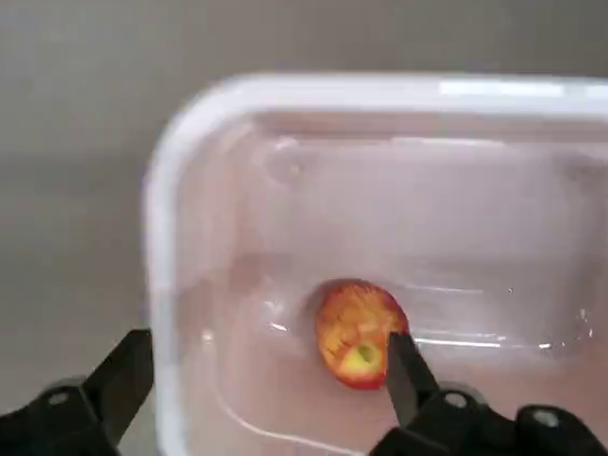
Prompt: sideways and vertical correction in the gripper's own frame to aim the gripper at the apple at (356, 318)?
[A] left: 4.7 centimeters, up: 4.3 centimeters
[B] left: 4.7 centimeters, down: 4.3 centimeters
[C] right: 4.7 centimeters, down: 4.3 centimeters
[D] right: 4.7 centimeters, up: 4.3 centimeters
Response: C

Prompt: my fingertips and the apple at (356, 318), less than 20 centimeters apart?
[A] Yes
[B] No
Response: A

